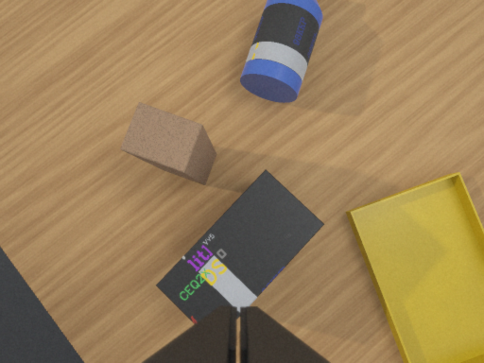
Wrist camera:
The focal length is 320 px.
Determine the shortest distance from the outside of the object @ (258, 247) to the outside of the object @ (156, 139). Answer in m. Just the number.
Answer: 0.039
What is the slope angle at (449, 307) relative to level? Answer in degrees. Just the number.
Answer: 0
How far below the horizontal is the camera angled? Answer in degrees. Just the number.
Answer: 85
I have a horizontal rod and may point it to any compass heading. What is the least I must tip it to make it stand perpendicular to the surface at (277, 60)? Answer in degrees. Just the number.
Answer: 88
